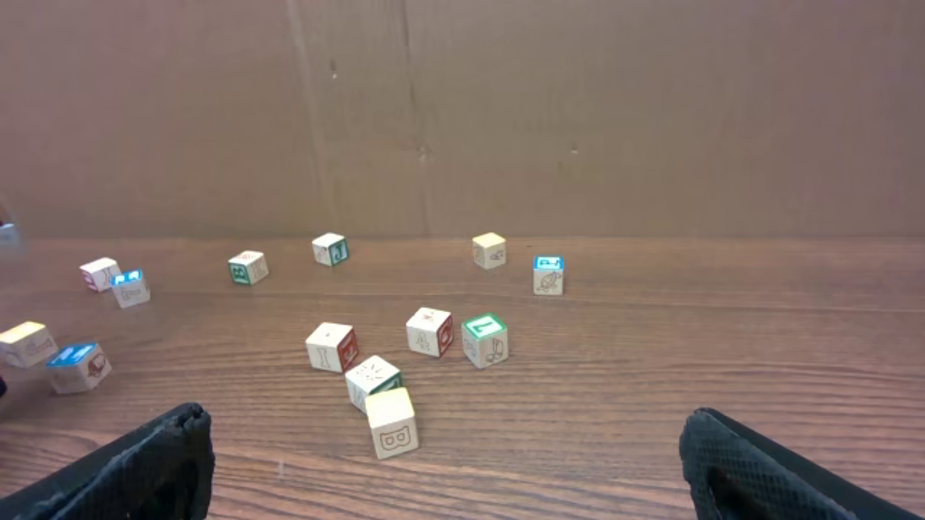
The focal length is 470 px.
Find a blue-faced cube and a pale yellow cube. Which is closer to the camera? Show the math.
Blue-faced cube: at (78, 367), depth ≈ 39.2 cm
Pale yellow cube: at (390, 410), depth ≈ 31.3 cm
Comparison: 31.3 < 39.2
Closer: pale yellow cube
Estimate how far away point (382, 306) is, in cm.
49.2
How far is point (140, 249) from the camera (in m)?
0.701
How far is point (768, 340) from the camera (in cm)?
39.4
